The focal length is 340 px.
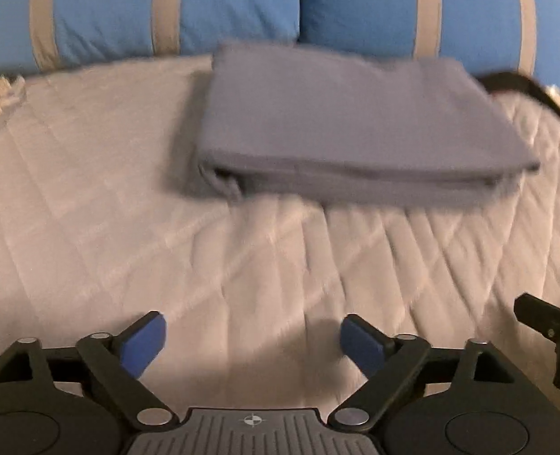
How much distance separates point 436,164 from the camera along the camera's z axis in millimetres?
217

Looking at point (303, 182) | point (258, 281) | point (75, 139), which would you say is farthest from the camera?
point (75, 139)

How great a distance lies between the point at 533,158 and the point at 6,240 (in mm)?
434

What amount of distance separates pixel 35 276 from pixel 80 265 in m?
0.04

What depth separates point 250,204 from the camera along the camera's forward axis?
0.728 feet

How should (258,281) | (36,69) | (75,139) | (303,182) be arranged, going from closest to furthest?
(258,281) < (303,182) < (75,139) < (36,69)

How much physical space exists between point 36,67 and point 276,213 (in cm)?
49.2

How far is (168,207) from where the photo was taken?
220 mm

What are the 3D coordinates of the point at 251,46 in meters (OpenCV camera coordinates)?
(-0.026, -0.188, 0.312)

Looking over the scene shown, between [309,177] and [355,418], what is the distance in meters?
0.16

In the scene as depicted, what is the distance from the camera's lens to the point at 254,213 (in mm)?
216

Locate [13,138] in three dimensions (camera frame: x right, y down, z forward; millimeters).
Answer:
(-310, -111, 293)

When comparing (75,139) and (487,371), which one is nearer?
(487,371)

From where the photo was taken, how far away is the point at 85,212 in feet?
0.70

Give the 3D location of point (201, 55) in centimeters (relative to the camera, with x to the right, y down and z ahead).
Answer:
(-11.0, -25.3, 43.4)

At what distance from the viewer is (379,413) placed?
6.3 cm

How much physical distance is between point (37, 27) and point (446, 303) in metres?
0.60

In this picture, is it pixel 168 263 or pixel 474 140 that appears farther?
pixel 474 140

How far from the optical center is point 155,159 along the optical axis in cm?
26.1

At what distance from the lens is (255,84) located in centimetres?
25.5

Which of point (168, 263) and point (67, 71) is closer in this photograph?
point (168, 263)

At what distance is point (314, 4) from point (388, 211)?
0.37m

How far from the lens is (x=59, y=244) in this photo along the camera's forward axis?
0.630 feet
